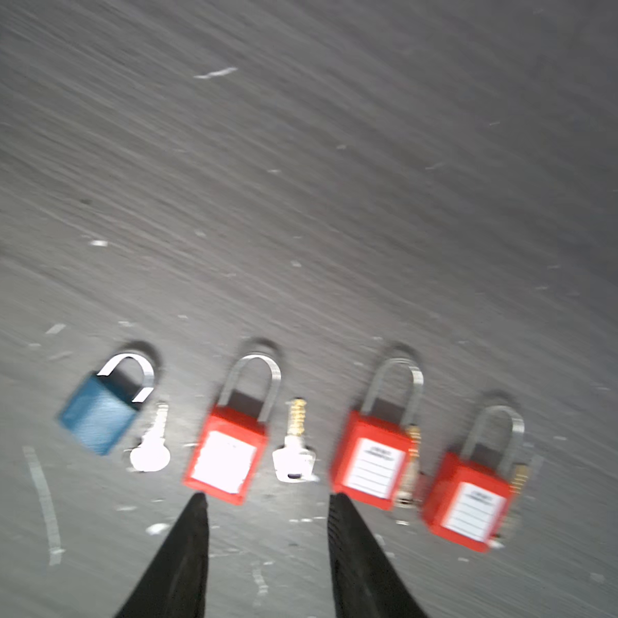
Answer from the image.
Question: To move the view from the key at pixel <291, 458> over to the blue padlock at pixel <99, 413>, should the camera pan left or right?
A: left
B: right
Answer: A

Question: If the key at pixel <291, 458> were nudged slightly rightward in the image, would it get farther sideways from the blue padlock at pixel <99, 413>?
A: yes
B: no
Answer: A

